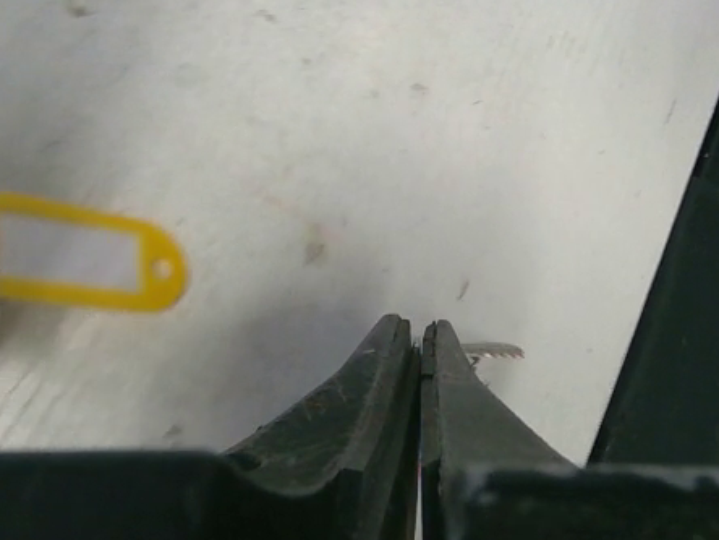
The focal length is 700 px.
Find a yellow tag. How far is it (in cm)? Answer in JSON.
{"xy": [72, 255], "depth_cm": 16.0}
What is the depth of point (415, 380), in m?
0.123
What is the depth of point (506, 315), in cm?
20.0
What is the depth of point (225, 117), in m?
0.177
